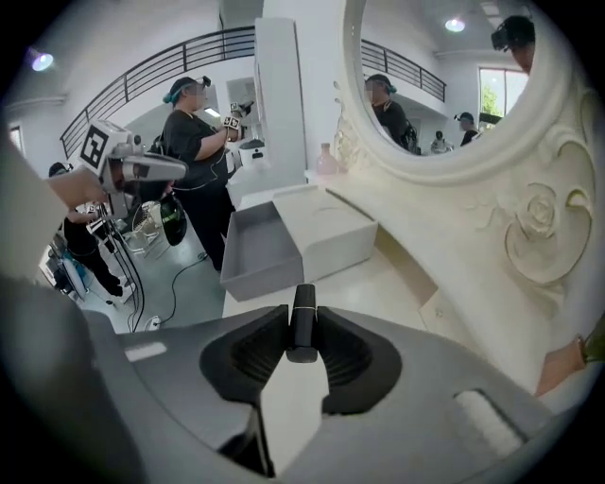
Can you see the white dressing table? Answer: yes
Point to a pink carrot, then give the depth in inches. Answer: There isn't a pink carrot in this view.
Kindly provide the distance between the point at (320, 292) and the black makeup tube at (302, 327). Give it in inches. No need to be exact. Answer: about 5 inches
